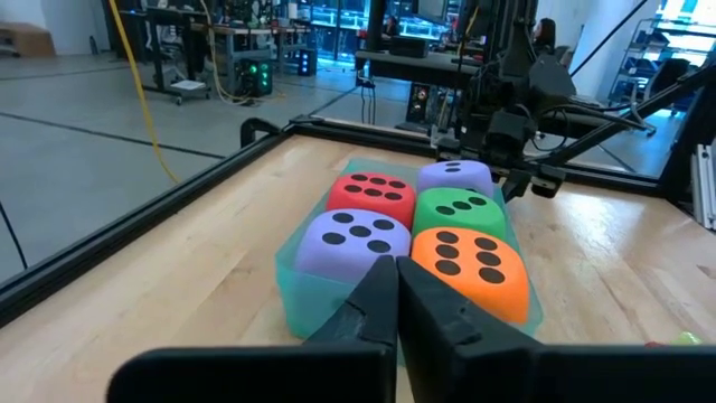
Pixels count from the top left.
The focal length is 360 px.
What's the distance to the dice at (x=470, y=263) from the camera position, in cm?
25.3cm
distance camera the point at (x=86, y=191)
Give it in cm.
206.5cm
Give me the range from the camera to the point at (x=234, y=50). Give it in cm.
420.2cm
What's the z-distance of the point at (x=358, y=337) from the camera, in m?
0.061m
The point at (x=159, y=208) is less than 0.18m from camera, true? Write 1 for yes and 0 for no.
0
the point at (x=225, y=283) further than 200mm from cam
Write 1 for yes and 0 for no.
1
